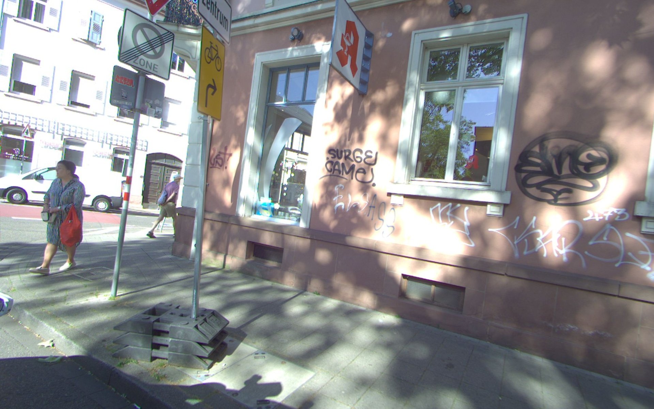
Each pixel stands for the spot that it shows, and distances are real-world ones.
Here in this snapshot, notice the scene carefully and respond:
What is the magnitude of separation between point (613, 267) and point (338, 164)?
11.0ft

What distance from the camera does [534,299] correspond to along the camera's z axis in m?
3.61

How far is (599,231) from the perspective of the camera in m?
3.42

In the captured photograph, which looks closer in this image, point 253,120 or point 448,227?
point 448,227

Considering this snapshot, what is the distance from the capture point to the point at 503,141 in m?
3.91

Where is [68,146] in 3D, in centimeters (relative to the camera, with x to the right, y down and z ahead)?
(-1481, -369, 1917)

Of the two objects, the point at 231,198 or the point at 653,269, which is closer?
the point at 653,269

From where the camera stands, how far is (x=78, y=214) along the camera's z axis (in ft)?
16.3

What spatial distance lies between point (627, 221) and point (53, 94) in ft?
80.0

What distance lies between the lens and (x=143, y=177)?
21.4 m

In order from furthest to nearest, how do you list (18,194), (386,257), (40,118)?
(40,118) > (18,194) > (386,257)

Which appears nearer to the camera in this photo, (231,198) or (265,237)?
(265,237)

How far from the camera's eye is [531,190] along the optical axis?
147 inches

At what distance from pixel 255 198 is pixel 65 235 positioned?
109 inches

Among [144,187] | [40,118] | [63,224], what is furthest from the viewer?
[144,187]

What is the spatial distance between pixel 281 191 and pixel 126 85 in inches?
236

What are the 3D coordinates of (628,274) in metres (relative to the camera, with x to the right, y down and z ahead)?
(2.94, 0.58, 3.30)

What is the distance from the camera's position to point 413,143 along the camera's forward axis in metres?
4.50

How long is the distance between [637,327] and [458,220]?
1876 millimetres

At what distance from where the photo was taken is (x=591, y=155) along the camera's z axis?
346 cm

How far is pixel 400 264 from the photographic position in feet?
14.2

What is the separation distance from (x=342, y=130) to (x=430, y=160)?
4023 mm

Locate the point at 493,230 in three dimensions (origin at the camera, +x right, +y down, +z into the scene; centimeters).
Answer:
(191, 19, 391)
